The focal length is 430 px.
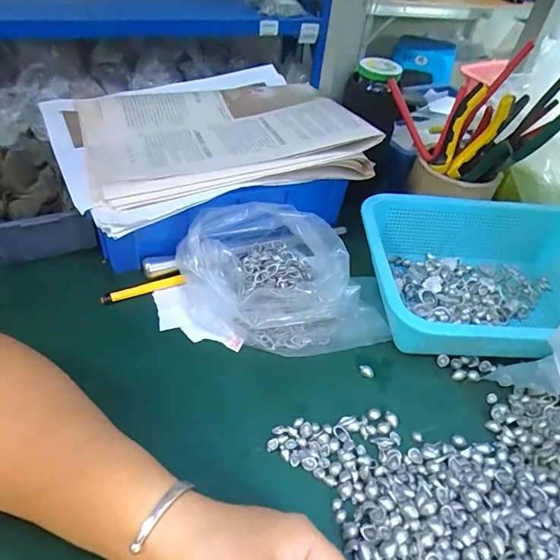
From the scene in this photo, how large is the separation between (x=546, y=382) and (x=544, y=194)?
242 millimetres

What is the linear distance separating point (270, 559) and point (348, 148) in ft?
1.16

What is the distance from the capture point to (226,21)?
2.10 metres

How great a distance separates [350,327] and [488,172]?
0.23 metres

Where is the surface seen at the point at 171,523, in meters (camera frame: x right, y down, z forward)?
(-0.056, 0.125, 0.219)

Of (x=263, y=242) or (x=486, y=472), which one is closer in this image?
(x=486, y=472)

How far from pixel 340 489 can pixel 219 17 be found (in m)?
2.41

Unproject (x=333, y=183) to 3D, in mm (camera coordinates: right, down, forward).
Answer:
(57, -104, 461)

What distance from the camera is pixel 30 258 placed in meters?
0.45

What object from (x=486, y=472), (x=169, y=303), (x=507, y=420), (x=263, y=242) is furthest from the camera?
(x=263, y=242)

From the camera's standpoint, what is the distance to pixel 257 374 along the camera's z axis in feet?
1.24

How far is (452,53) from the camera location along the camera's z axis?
1870 millimetres

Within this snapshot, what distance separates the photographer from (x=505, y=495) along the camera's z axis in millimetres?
316

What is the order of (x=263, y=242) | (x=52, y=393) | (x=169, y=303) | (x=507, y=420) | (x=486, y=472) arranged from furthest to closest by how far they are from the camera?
(x=263, y=242) > (x=169, y=303) > (x=507, y=420) > (x=486, y=472) > (x=52, y=393)

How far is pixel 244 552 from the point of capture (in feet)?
0.67

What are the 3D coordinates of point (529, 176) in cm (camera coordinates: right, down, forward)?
(29.4, -12.2, 50.4)

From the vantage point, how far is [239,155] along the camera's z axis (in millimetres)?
411

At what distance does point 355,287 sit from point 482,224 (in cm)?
19.0

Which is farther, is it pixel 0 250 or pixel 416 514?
pixel 0 250

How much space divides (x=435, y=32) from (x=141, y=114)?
6.732ft

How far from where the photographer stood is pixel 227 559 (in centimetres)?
20.3

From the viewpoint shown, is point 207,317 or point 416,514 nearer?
point 416,514

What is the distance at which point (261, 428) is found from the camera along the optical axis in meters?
0.34
